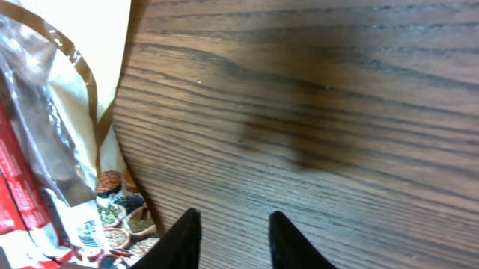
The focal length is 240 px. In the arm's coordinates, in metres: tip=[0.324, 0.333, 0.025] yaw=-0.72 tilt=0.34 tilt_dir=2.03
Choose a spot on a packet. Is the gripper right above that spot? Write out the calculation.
Packet: pixel (62, 53)
Spot straight below the gripper: (256, 184)
Gap right in the picture ≈ -0.087 m
Gap up in the picture ≈ 0.064 m
Picture right, in the arm's axes = (cos(yaw), sin(yaw)) = (cos(-0.72), sin(-0.72)) = (0.752, -0.659)
Picture up, in the arm's axes = (-sin(yaw), cos(yaw)) = (0.659, 0.752)
Move = gap right × picture right + gap up × picture up = -0.087 × (0.752, -0.659) + 0.064 × (0.659, 0.752) = (-0.023, 0.105) m
Target = tip + move = (0.324, 0.333) + (-0.023, 0.105) = (0.301, 0.438) m
Length of the move = √((-0.023)² + 0.105²) = 0.107 m
Lined up (within 0.02 m)? 0.107 ≥ 0.02, so no
